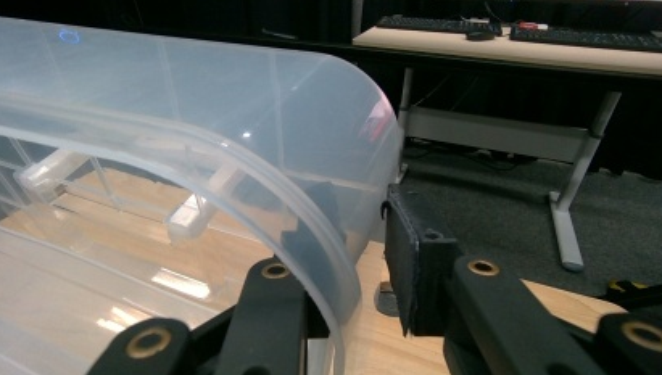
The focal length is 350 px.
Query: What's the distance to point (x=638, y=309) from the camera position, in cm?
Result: Around 105.9 cm.
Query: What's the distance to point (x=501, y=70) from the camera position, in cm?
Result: Around 90.0 cm.
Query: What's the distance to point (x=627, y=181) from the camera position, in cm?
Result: Around 179.3 cm.
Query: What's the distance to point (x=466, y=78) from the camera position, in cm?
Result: Around 173.0 cm.
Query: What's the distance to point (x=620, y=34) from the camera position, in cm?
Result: Around 114.3 cm.
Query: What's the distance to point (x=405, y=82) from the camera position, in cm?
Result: Around 151.2 cm.
